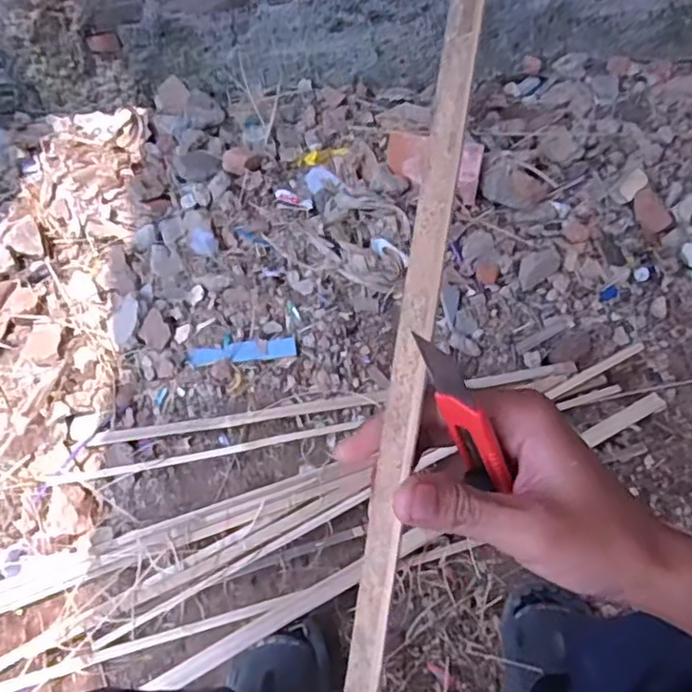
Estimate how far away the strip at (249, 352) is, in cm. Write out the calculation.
Opposite edges: (187, 357), (297, 347)
True size ≈ 20.0 cm
Apparent size = √((297 - 187)² + (357 - 347)²) = 110 px
Focal length ≈ 620 px
Depth = focal length × true size / apparent size = 620 × 20.0 / 110 = 112.7 cm
